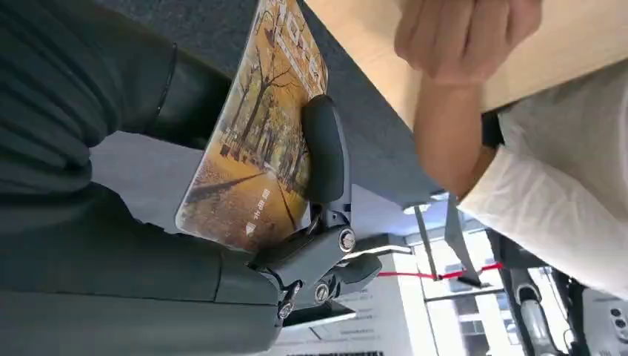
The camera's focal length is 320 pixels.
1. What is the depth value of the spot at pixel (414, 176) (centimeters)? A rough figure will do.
292 centimeters
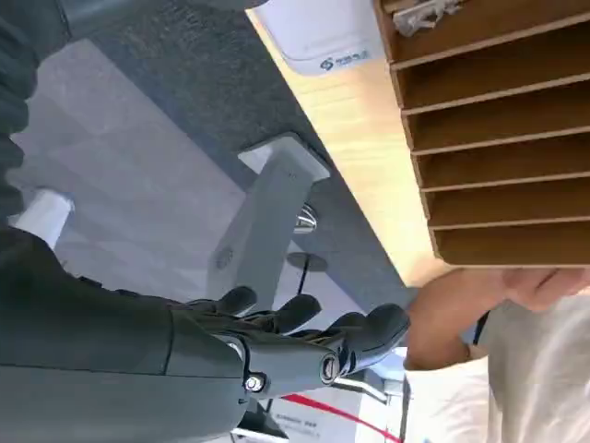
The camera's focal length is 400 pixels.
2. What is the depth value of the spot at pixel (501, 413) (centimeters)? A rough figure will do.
69 centimeters
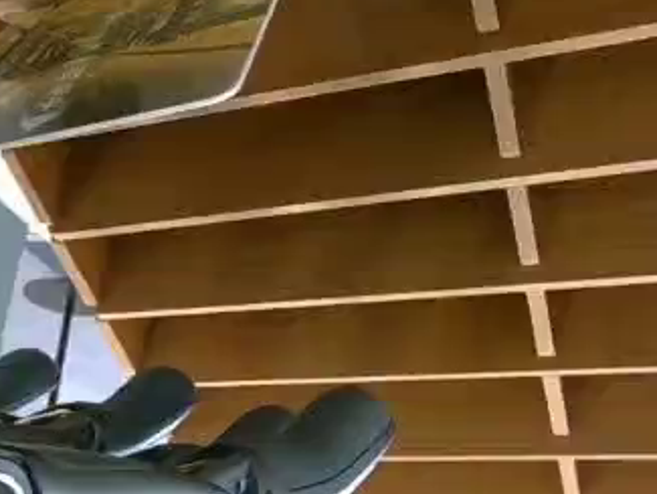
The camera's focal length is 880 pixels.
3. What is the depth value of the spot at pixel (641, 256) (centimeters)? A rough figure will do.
18 centimeters
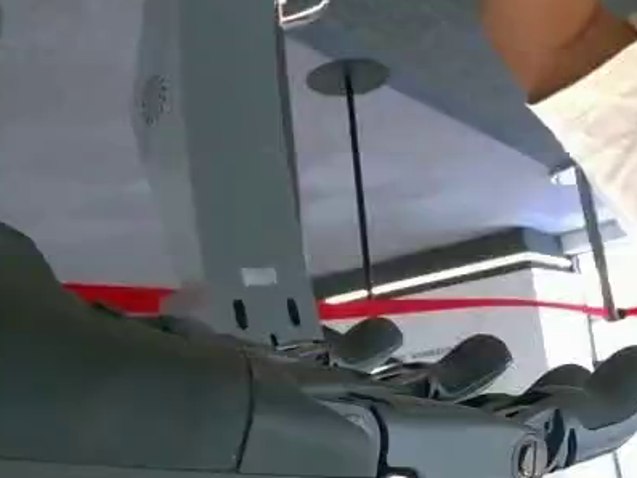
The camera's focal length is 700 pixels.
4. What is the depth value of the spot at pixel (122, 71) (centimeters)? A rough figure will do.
220 centimeters
